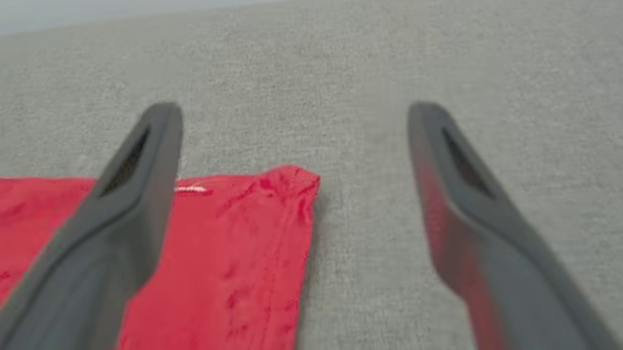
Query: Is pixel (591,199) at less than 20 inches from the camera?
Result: Yes
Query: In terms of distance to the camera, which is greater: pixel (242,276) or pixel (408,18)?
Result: pixel (408,18)
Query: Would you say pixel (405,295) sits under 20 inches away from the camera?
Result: Yes
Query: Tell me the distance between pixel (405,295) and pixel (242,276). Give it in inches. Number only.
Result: 2.8
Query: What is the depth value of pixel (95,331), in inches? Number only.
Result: 2.8
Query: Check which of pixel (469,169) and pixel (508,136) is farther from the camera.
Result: pixel (508,136)
